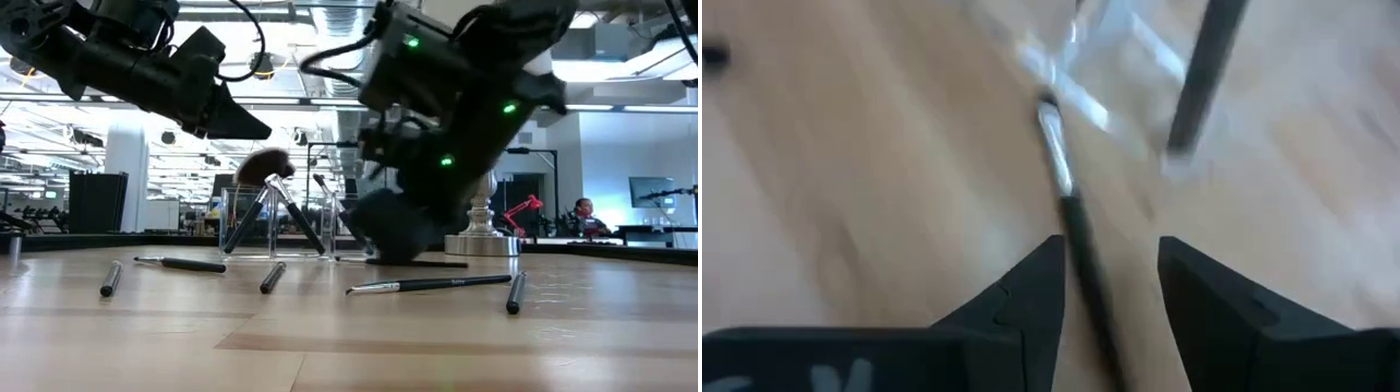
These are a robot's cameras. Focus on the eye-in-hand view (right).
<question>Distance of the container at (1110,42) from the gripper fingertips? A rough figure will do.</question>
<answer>9 centimetres</answer>
